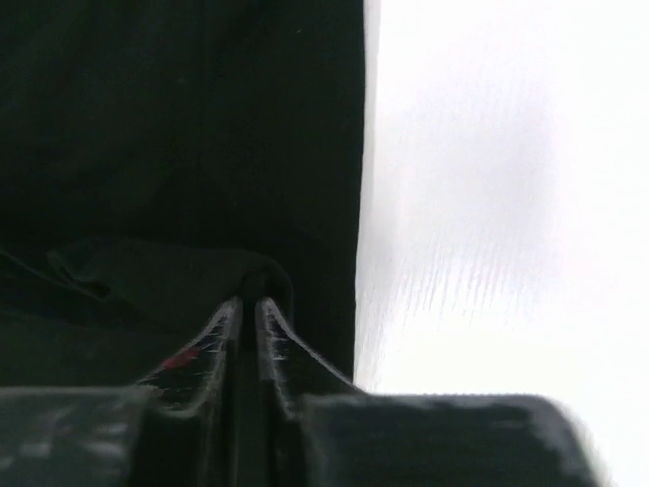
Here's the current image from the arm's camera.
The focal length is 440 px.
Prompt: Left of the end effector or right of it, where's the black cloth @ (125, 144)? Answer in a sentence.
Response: I'd say left.

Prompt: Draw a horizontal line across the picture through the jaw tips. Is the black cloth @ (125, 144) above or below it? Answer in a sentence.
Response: The black cloth @ (125, 144) appears above the jaw tips in the picture.

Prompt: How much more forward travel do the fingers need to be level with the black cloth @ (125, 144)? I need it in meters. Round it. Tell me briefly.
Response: About 0.09 m along the axis.

